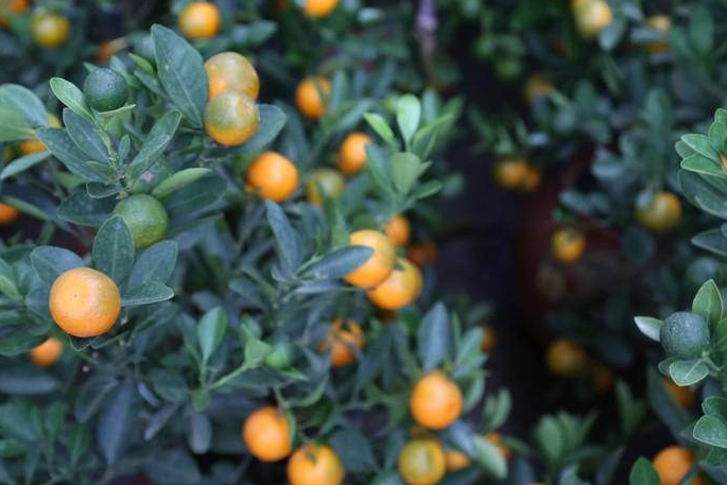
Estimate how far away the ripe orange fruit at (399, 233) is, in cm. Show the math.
Endpoints: (391, 218), (407, 243)
Real span ≈ 1.9 cm
Span in the image = √((407 - 391)² + (243 - 218)²) = 30 px
Focal length ≈ 2050 px
Distance = focal length · real span / span in the image = 2050 · 1.9 / 30 = 129.8 cm
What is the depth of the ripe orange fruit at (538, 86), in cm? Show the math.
Endpoints: (524, 97), (552, 84)
Real span ≈ 2.4 cm
Span in the image = √((552 - 524)² + (97 - 84)²) = 31 px
Distance = focal length · real span / span in the image = 2050 · 2.4 / 31 = 158.7 cm
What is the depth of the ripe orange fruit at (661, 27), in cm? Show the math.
Endpoints: (659, 14), (659, 51)
Real span ≈ 2.6 cm
Span in the image = 51 - 14 = 37 px
Distance = focal length · real span / span in the image = 2050 · 2.6 / 37 = 144.1 cm
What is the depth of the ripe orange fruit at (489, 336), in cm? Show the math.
Endpoints: (488, 324), (489, 352)
Real span ≈ 2.1 cm
Span in the image = √((489 - 488)² + (352 - 324)²) = 28 px
Distance = focal length · real span / span in the image = 2050 · 2.1 / 28 = 153.8 cm
